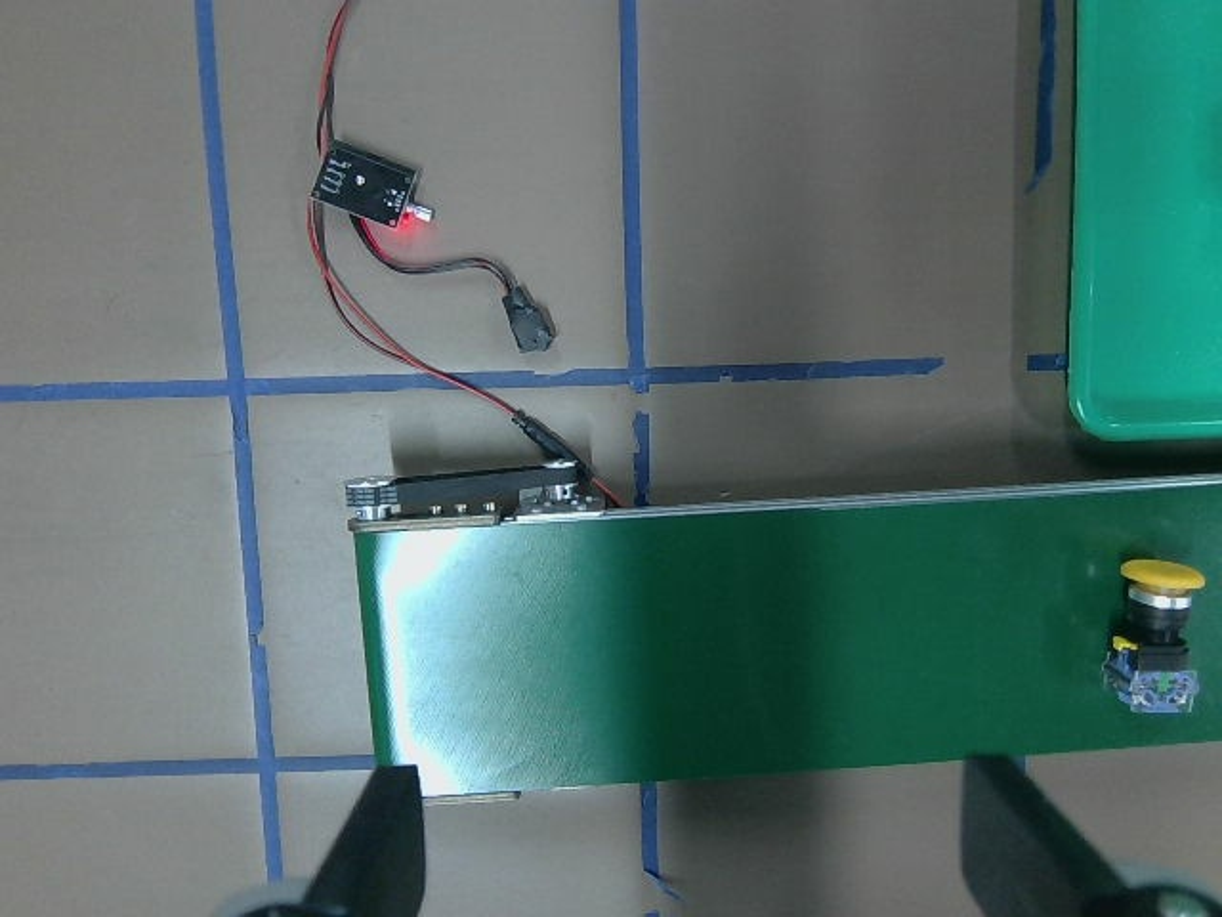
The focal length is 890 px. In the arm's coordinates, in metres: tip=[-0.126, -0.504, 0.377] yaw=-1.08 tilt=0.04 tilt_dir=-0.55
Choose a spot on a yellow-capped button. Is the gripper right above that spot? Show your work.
Yellow-capped button: pixel (1156, 574)
Where the gripper would land: (623, 516)
Error right in the image ≈ 0.286 m
Error up in the image ≈ -0.037 m
Image right, in the arm's axes = (cos(yaw), sin(yaw)) = (cos(-1.08), sin(-1.08)) = (0.471, -0.882)
Image up, in the arm's axes = (-sin(yaw), cos(yaw)) = (0.882, 0.471)
Move = error right × image right + error up × image up = 0.286 × (0.471, -0.882) + (-0.037) × (0.882, 0.471) = (0.102, -0.270) m
New position = tip + move = (-0.126, -0.504) + (0.102, -0.270) = (-0.024, -0.774) m
Distance to move = √(0.102² + (-0.270)²) = 0.289 m
Lined up (within 0.02 m)? 0.289 ≥ 0.02, so no
